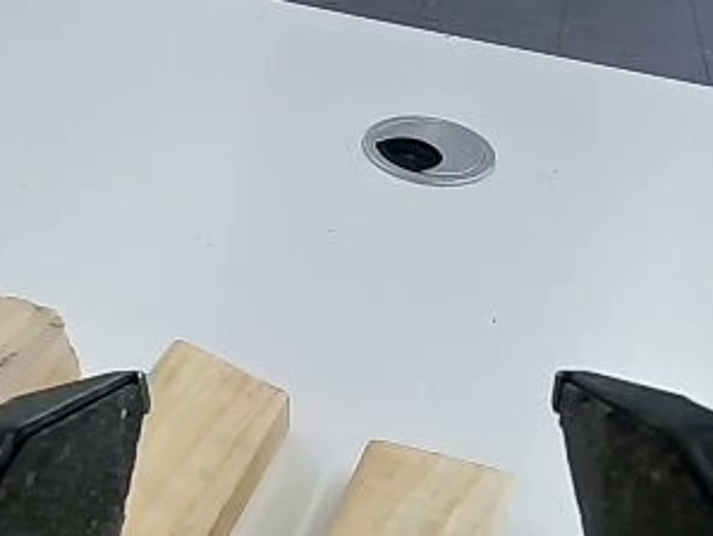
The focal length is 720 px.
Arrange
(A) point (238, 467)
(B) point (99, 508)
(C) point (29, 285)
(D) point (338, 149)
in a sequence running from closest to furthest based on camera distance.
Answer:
(B) point (99, 508) → (A) point (238, 467) → (C) point (29, 285) → (D) point (338, 149)

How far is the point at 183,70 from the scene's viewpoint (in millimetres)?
365

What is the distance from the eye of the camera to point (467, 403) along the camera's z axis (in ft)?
0.70

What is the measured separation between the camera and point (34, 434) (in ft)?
0.23

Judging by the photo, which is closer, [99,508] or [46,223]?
[99,508]

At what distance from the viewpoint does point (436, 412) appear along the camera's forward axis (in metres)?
0.21

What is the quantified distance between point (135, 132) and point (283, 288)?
117 mm

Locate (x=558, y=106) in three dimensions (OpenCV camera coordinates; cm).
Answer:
(10.0, -7.9, 37.2)

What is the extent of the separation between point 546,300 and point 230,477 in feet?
0.46

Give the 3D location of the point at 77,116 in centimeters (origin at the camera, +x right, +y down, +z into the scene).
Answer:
(-12.0, -6.4, 32.3)

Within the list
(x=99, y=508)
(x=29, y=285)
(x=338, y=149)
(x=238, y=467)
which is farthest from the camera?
(x=338, y=149)

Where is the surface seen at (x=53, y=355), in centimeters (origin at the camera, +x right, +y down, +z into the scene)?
(-7.8, 2.3, 18.5)

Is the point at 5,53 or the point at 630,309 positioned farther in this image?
the point at 5,53

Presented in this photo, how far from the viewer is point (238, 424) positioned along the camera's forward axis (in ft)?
0.57

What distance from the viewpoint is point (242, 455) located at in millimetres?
165

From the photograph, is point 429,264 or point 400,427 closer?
point 400,427

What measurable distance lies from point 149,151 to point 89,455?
23.9cm

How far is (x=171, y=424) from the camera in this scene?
171 mm

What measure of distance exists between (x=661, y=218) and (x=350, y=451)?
0.18 metres

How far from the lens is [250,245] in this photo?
0.866ft

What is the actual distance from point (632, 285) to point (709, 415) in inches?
7.86

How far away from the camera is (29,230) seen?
25.8 cm

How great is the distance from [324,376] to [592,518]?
13.2 centimetres
